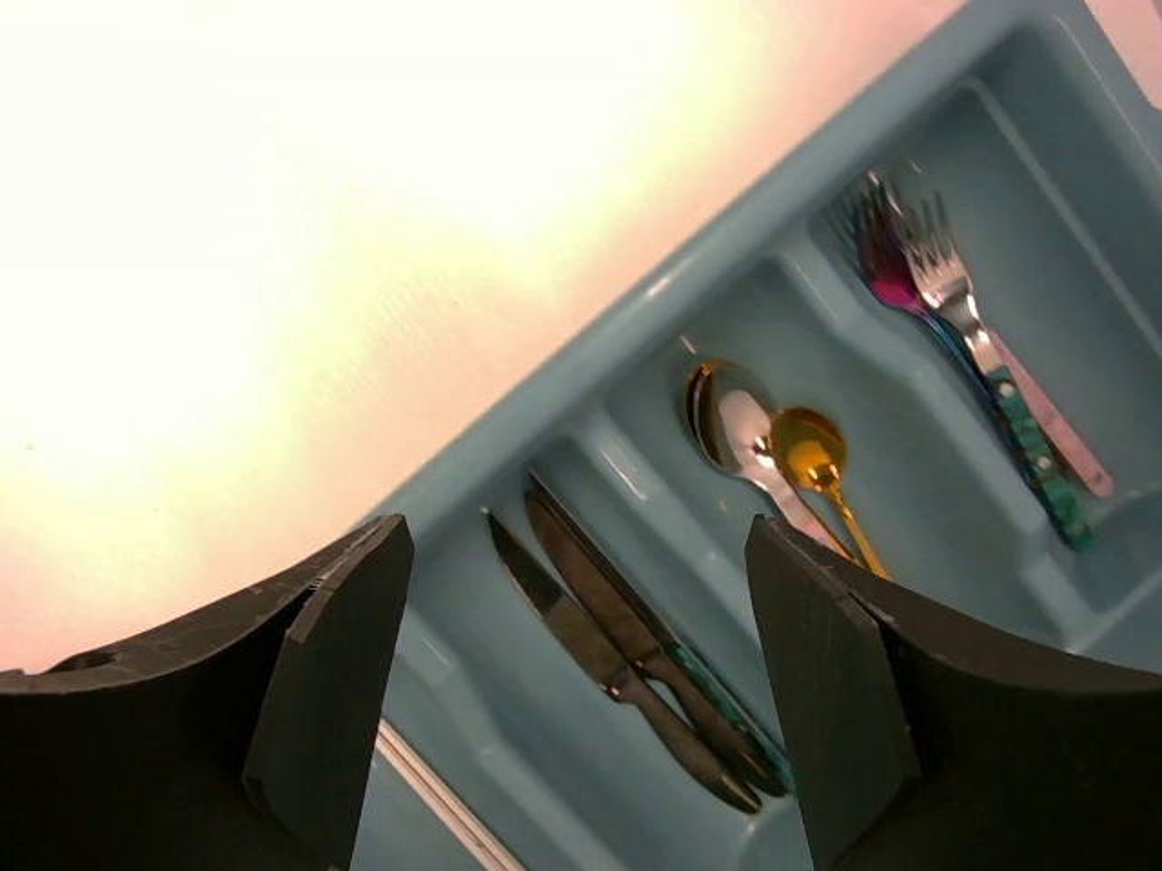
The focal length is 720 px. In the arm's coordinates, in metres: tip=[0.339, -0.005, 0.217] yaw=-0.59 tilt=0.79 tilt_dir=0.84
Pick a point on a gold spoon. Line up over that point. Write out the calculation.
Gold spoon: pixel (808, 445)
Where the gripper would land: (531, 462)
Error right in the picture ≈ 0.140 m
Error up in the picture ≈ 0.000 m
Picture right, in the arm's axes = (cos(yaw), sin(yaw)) = (cos(-0.59), sin(-0.59)) = (0.831, -0.556)
Picture up, in the arm's axes = (-sin(yaw), cos(yaw)) = (0.556, 0.831)
Move = error right × picture right + error up × picture up = 0.140 × (0.831, -0.556) + 0.000 × (0.556, 0.831) = (0.116, -0.078) m
New position = tip + move = (0.339, -0.005) + (0.116, -0.078) = (0.455, -0.083) m
Length of the move = √(0.116² + (-0.078)²) = 0.140 m
Lined up before the move (within 0.02 m)? 0.140 ≥ 0.02, so no
